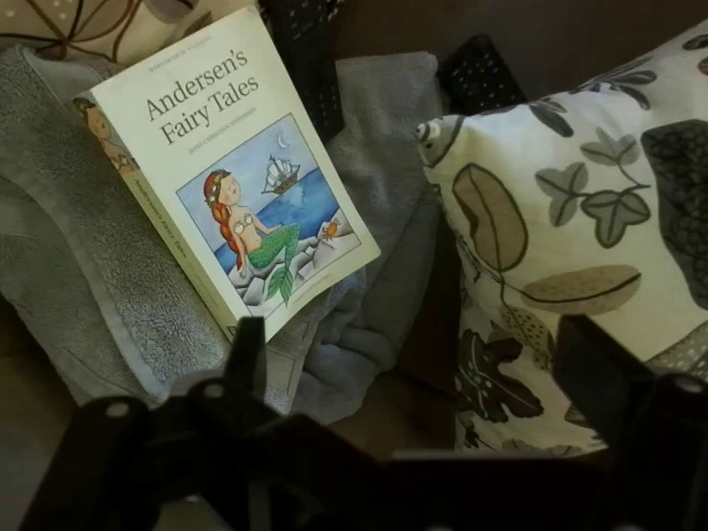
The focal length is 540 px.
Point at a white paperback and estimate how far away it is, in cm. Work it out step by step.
Pixel: (198, 120)
Opposite edges: (162, 51), (301, 307)
Apparent size = sqrt((301 - 162)^2 + (307 - 51)^2) = 291 px
True size ≈ 19.3 cm
Depth = focal length * true size / apparent size = 540 * 19.3 / 291 = 35.8 cm
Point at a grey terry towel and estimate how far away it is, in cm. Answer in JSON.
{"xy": [90, 277], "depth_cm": 34.8}
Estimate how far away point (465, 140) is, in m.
0.353
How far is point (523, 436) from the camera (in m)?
0.504
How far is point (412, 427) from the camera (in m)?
0.614
